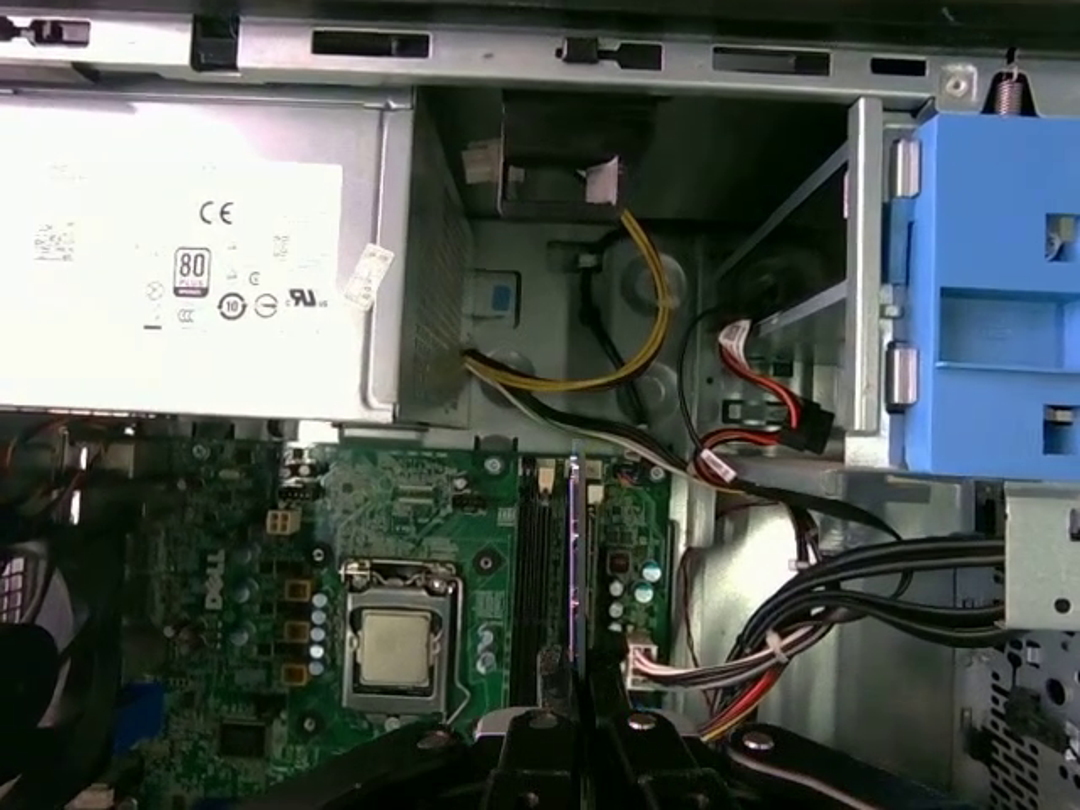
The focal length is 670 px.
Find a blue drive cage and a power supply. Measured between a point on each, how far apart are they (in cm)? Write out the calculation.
Blue drive cage: at (994, 286), depth ≈ 14.5 cm
Power supply: at (184, 253), depth ≈ 16.0 cm
Offset across the image ≈ 18.6 cm
Depth offset = 16.0 − 14.5 = 1.5 cm
Total distance = √(offset across the image² + depth offset²) = √(18.6² + 1.5²) = 18.7 cm
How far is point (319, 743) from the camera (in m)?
0.294
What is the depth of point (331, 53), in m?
0.152
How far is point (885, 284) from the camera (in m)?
0.155
